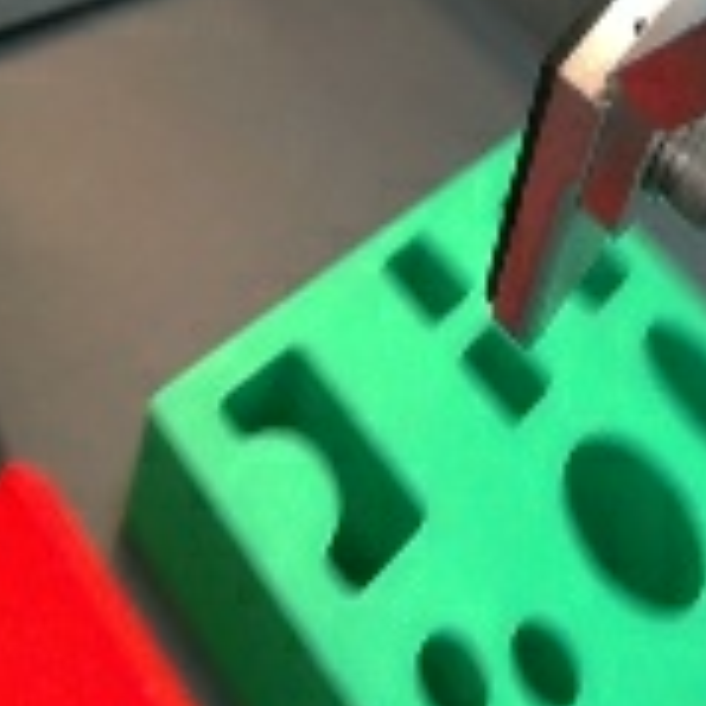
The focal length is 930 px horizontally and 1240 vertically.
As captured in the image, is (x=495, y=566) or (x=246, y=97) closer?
(x=495, y=566)

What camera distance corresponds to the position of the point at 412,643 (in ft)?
0.898

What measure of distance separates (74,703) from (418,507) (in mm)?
131

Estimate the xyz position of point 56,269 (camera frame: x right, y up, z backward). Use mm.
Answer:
(-118, 25, -359)

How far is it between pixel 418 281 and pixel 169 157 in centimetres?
12.4

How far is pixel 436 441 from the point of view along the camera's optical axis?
31.5 cm

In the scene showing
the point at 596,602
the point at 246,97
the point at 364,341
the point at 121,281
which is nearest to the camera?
the point at 596,602

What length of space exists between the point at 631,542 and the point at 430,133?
0.653 feet

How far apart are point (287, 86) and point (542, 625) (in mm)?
256

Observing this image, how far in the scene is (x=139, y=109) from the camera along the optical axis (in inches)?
16.62

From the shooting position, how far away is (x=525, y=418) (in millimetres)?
337

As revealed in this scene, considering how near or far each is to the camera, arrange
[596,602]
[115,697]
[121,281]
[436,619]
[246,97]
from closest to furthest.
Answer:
[115,697], [436,619], [596,602], [121,281], [246,97]

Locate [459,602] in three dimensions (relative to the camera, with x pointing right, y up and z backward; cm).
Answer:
(3.1, -5.5, -28.7)

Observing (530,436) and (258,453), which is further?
(530,436)

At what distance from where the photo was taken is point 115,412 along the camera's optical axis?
336 millimetres

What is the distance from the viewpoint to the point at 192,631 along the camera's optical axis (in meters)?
0.305

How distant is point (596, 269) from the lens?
41.5 cm

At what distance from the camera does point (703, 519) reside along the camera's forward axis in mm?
342

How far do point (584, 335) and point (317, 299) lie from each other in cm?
11.0

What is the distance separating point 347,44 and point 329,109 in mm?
49

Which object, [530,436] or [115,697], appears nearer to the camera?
[115,697]

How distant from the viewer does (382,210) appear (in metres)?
0.445

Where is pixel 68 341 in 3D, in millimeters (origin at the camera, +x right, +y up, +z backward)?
(-108, 3, -343)
